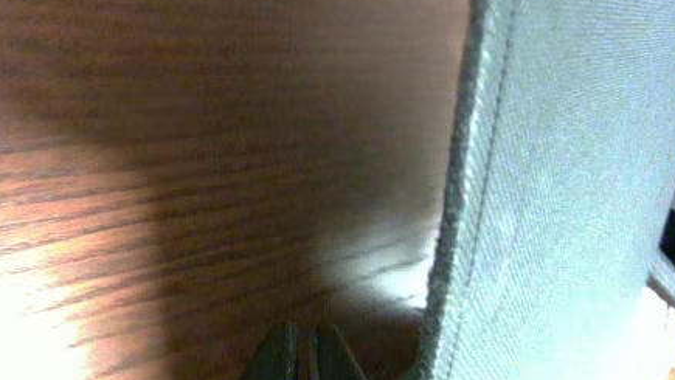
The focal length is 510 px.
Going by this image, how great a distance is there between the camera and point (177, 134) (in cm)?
15.0

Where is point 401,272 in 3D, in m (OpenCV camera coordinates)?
(0.031, 0.040, 0.253)

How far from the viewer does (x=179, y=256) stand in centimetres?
15.5

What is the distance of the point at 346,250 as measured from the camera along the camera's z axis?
0.718 feet

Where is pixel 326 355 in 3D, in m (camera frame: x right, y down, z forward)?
(-0.002, 0.025, 0.078)

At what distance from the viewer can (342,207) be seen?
213mm

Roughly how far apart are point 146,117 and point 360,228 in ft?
0.370

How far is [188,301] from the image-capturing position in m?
0.160

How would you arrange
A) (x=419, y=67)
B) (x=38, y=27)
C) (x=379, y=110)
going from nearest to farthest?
(x=38, y=27)
(x=379, y=110)
(x=419, y=67)

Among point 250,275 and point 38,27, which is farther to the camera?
point 250,275

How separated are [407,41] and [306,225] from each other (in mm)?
102

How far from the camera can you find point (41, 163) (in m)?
0.121

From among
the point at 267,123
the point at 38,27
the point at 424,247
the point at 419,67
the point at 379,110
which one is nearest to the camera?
the point at 38,27

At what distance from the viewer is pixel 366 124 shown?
22.0cm

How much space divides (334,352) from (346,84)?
0.145 metres

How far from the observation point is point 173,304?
0.155 metres

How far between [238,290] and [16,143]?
0.087m

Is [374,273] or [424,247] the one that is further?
[424,247]

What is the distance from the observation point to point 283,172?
185mm

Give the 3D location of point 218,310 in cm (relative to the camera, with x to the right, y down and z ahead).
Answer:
(-4.1, 4.1, 16.9)

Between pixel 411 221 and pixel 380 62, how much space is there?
0.081 m

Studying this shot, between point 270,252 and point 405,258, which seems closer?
point 270,252

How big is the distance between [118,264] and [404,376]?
16.9 centimetres
